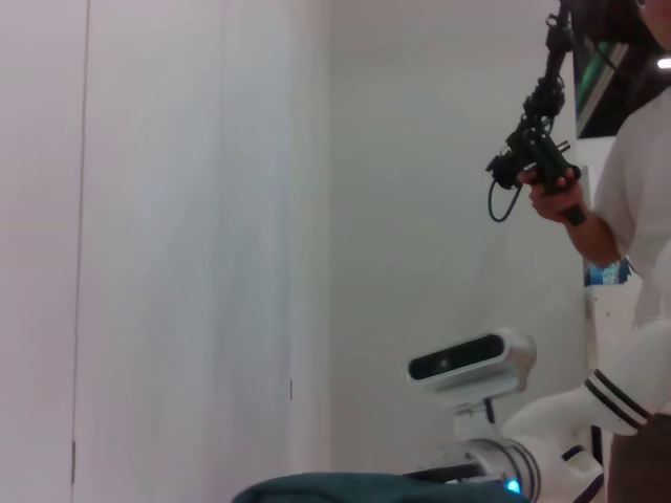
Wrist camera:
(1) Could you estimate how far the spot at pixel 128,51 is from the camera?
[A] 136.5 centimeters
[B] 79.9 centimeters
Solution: B
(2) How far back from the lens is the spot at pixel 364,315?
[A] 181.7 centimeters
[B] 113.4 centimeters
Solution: A
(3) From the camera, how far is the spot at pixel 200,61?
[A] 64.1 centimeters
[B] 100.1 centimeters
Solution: B
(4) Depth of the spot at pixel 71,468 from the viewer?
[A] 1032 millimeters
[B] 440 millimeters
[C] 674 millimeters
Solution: C
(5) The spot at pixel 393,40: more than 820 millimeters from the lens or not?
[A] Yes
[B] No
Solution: A
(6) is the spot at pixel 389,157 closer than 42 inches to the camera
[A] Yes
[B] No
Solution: B
